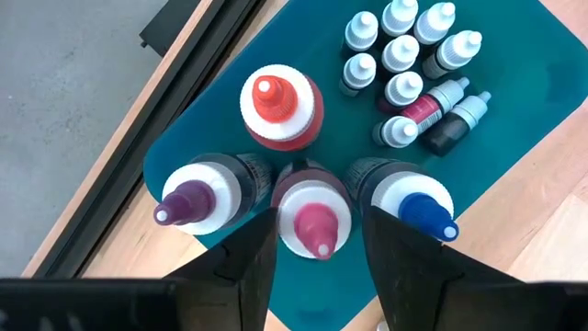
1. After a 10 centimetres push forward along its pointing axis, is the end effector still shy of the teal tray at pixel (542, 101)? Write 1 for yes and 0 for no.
0
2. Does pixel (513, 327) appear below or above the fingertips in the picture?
Pixel (513, 327) appears below the fingertips in the picture.
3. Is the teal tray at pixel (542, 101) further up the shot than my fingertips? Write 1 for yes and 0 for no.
1.
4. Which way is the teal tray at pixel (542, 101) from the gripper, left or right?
To grasp the teal tray at pixel (542, 101), the jaws have to slide right.
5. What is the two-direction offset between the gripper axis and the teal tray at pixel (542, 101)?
The alignment correction needed for the teal tray at pixel (542, 101) in the gripper's frame is 11.0 centimetres right and 3.7 centimetres up.
